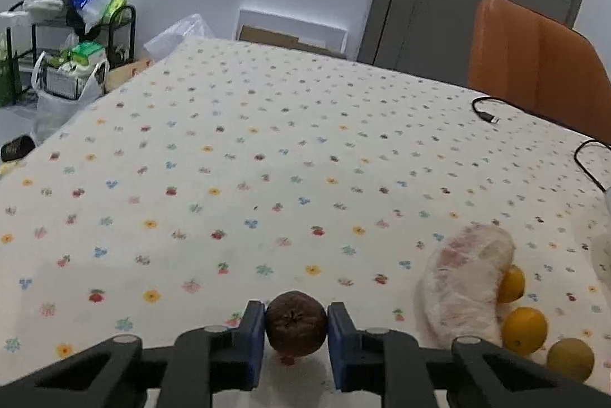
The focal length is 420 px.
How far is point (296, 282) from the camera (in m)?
0.20
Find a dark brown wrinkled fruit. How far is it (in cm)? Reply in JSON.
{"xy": [296, 321], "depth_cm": 13.3}
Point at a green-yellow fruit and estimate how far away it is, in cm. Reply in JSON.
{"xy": [570, 359], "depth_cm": 16.6}
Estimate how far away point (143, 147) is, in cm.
26.7
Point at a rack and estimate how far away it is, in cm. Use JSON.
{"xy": [79, 30], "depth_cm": 146.3}
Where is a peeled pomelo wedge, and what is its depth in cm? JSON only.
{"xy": [468, 282], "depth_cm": 19.3}
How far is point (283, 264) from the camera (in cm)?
20.9
